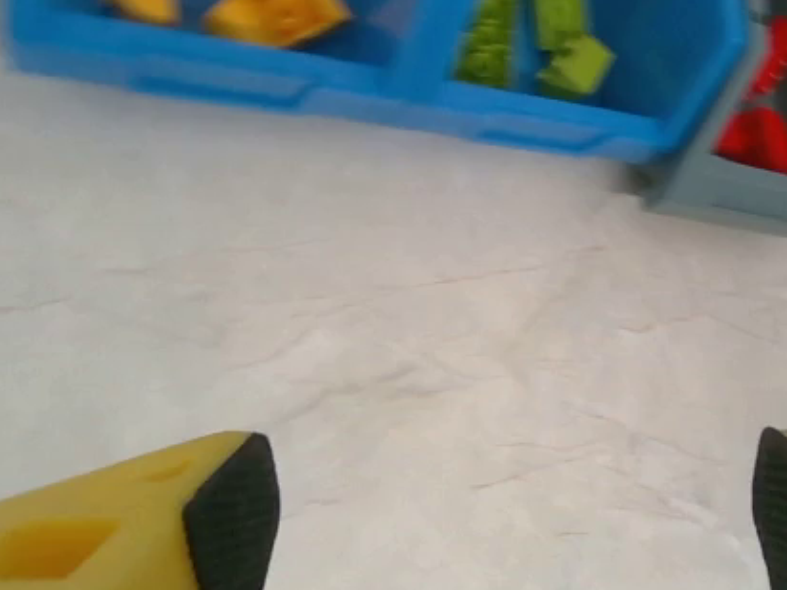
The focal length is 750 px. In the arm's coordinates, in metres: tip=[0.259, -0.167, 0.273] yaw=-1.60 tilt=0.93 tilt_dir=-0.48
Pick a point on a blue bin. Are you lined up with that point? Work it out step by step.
Blue bin: pixel (224, 71)
Going straight down, the gripper lands at: (193, 468)
Gap right in the image ≈ -0.015 m (as if seen from straight overhead; perspective puts the point's pixel right of the landing spot)
Gap up in the image ≈ 0.148 m
Image right, in the arm's axes = (cos(yaw), sin(yaw)) = (cos(-1.60), sin(-1.60)) = (-0.029, -1.000)
Image up, in the arm's axes = (-sin(yaw), cos(yaw)) = (1.000, -0.029)
Move = gap right * image right + gap up * image up = -0.015 * (-0.029, -1.000) + 0.148 * (1.000, -0.029) = (0.148, 0.011) m
Target = tip + move = (0.259, -0.167) + (0.148, 0.011) = (0.407, -0.156) m
Length of the move = sqrt(0.148^2 + 0.011^2) = 0.148 m
Lined up (within 0.02 m)? 0.148 >= 0.02, so no
